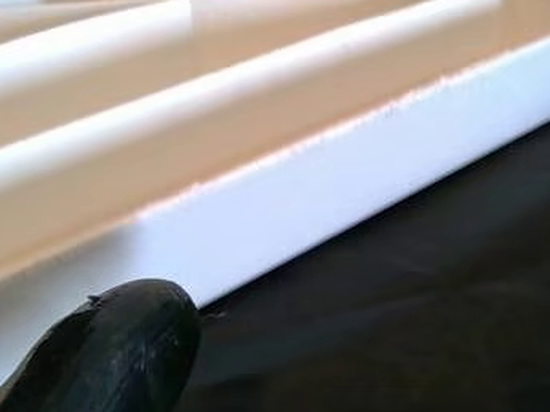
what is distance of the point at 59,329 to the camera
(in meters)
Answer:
0.078 meters.
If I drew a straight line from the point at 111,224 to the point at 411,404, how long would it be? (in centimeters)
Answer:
7.1 centimeters.
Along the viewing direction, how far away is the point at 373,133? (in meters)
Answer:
0.148 meters.
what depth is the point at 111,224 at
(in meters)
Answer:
0.119 meters.
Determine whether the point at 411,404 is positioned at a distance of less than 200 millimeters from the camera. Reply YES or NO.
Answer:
YES.
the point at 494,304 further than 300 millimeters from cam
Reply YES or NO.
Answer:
NO.
